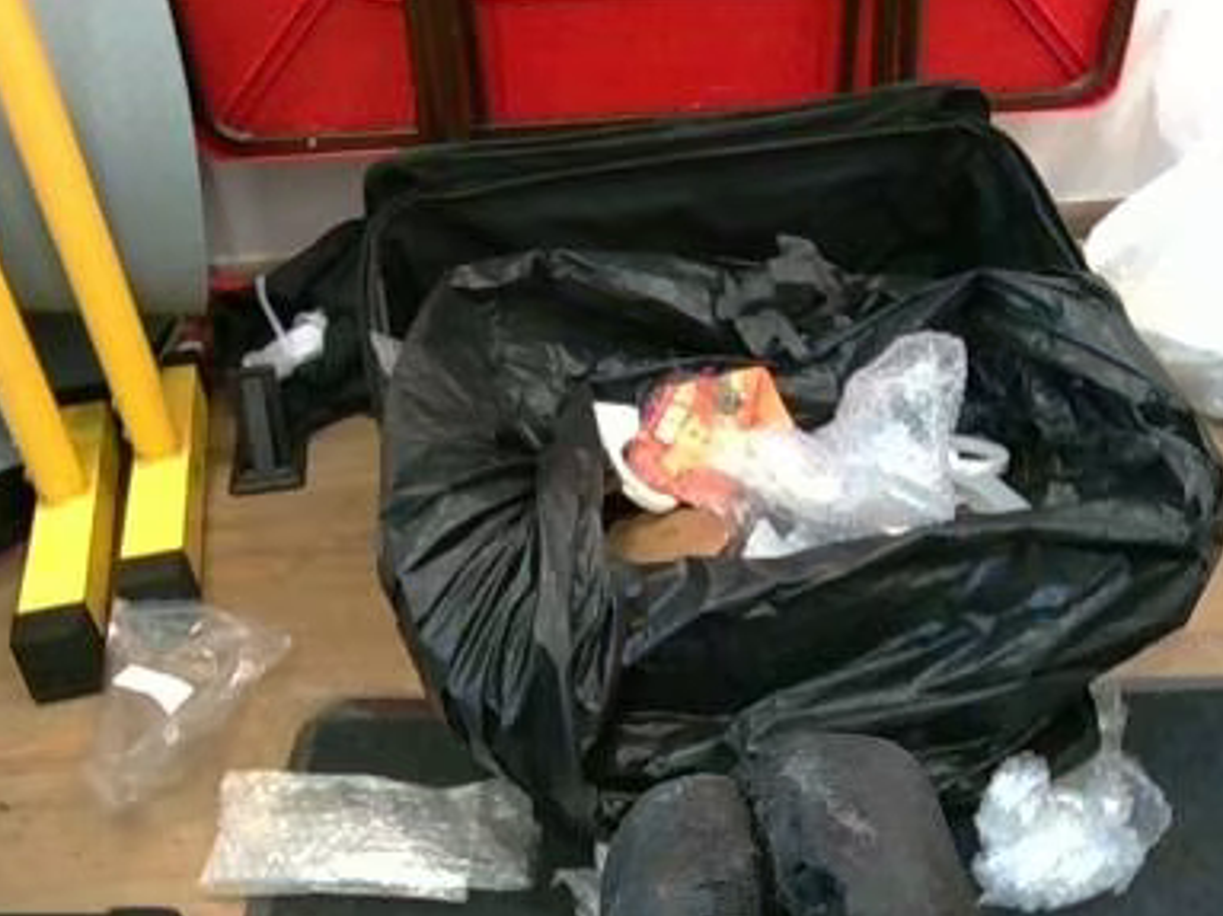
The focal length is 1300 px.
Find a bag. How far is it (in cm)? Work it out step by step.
Location: (598, 678)
Edge pixels: (381, 541), (1214, 552)
Size in pixels = sqrt((1214 - 381)^2 + (552 - 541)^2) = 833 px
True size: about 48.9 cm
Distance from the camera = focal length * true size / size in pixels = 1300 * 48.9 / 833 = 76.3 cm
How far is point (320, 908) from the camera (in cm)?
81.0
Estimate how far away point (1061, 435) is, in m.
0.877
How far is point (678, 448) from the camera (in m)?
0.905
